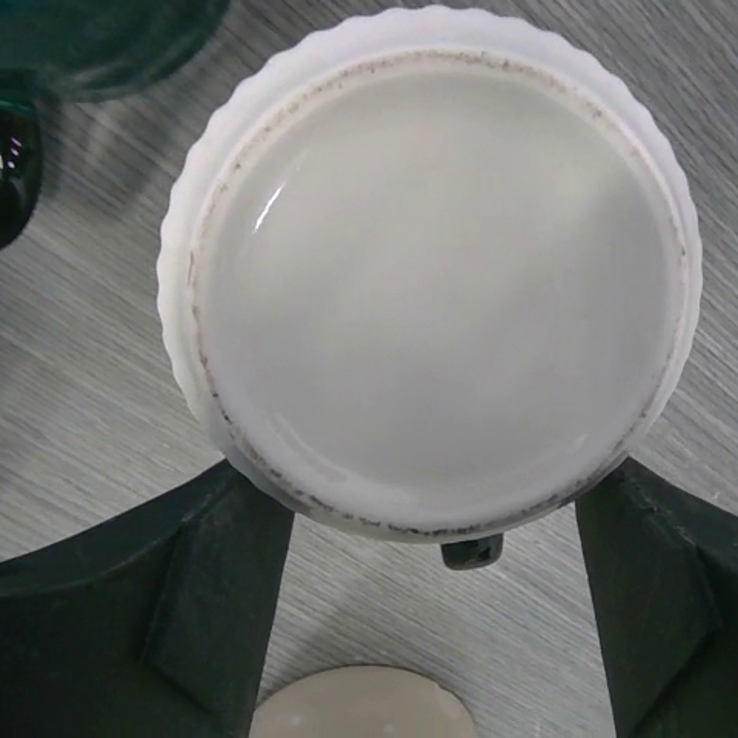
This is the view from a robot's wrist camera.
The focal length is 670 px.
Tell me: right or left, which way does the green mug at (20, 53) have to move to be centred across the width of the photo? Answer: Right
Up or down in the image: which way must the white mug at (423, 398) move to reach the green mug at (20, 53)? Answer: Up
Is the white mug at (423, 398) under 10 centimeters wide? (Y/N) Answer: Y
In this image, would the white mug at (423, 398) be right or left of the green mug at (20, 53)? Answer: Right
